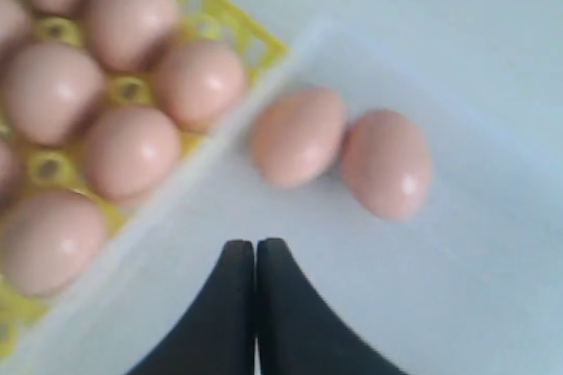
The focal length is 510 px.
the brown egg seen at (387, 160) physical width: 0.042 m
